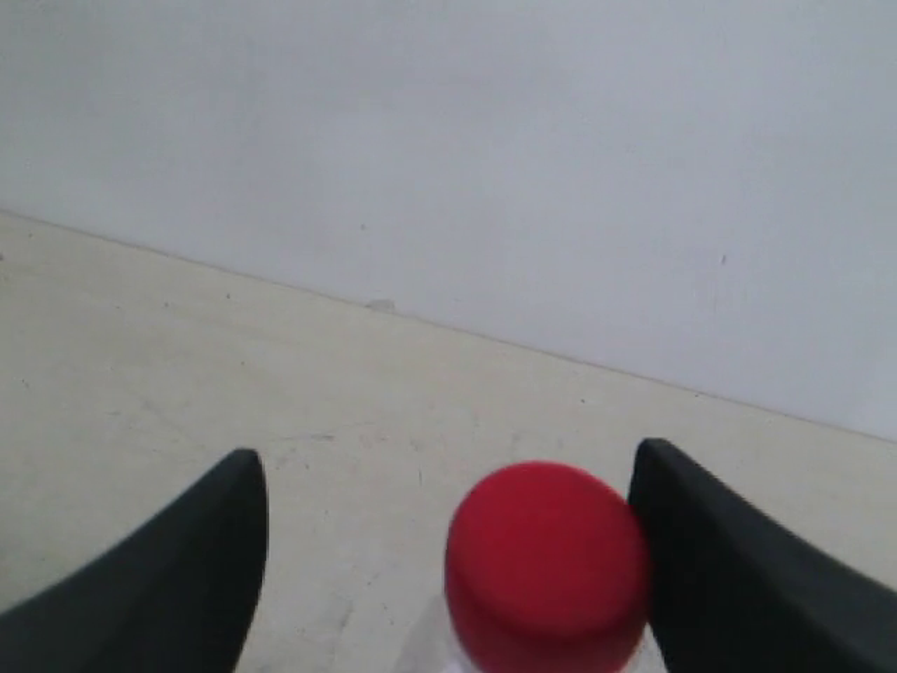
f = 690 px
- How big is the gap between the gripper tips and the red cap? Answer in a sentence.
- The fingertips are 30 mm from the red cap.
